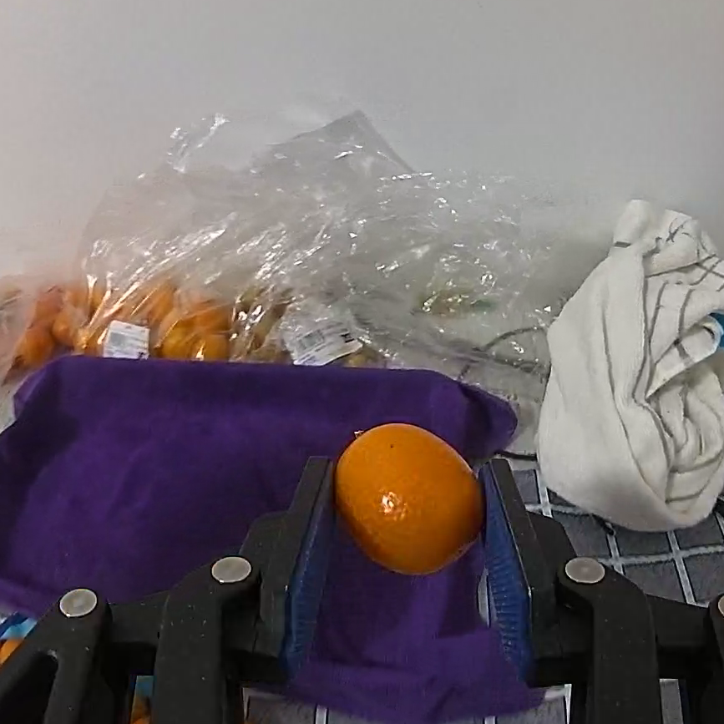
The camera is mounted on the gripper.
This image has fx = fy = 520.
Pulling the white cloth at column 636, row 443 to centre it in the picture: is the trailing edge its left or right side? right
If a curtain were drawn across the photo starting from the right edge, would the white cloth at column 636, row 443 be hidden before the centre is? yes
